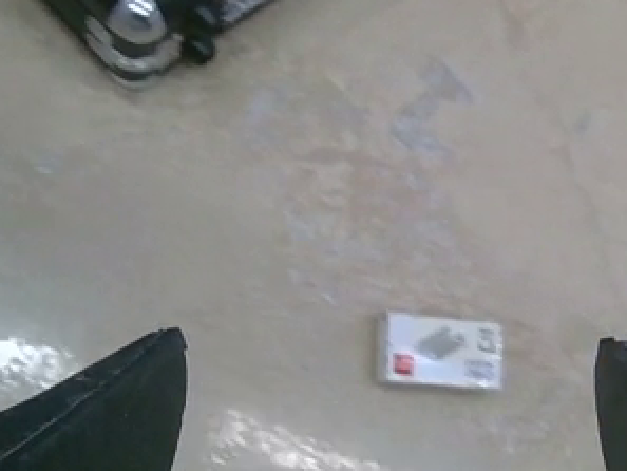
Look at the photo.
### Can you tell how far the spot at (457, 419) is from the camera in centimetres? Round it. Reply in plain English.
It's roughly 37 cm from the lens.

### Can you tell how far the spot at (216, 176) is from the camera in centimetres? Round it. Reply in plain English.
It's roughly 38 cm from the lens.

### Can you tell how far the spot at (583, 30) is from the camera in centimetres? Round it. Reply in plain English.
It's roughly 46 cm from the lens.

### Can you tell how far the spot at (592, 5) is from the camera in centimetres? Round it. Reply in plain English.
It's roughly 46 cm from the lens.

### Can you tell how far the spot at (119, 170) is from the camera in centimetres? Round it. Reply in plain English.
It's roughly 37 cm from the lens.

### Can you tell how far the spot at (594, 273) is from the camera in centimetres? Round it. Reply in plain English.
It's roughly 41 cm from the lens.

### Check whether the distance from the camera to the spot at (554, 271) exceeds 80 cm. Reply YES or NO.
NO

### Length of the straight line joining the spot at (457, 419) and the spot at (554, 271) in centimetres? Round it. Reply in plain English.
That's roughly 9 cm.

